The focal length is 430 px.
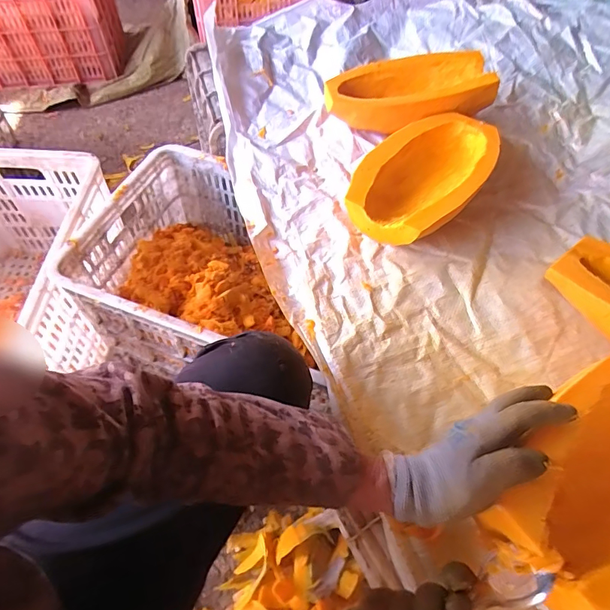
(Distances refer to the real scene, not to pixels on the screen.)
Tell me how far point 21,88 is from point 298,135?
1.093 m

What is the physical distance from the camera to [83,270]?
710 millimetres

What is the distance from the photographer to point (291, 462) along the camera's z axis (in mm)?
334

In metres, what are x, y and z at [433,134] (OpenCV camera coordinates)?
(0.195, -0.258, 0.655)

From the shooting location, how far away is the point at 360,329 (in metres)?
0.525

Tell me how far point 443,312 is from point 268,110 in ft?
1.620

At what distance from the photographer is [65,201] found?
0.882 meters

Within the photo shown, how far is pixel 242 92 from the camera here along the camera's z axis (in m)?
0.781

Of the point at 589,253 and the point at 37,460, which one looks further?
the point at 589,253

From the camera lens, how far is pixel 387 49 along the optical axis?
88.6cm

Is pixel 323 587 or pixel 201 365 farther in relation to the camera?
pixel 323 587

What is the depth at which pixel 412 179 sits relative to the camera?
638mm

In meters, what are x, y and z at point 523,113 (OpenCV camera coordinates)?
(0.387, -0.341, 0.768)

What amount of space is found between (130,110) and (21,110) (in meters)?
0.337

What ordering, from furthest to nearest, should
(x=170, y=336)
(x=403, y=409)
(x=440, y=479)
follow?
1. (x=170, y=336)
2. (x=403, y=409)
3. (x=440, y=479)

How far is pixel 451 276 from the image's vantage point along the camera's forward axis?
0.575 metres

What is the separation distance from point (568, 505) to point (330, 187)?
0.496 meters

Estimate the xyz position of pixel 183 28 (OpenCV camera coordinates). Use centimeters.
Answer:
(-41.0, -93.5, 146.0)

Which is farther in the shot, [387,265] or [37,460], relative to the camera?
[387,265]

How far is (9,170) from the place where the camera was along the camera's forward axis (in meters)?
0.816

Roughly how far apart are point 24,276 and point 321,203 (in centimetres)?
76.2

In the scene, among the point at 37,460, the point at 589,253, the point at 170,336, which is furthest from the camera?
the point at 170,336

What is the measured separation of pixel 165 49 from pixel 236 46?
34.03 inches
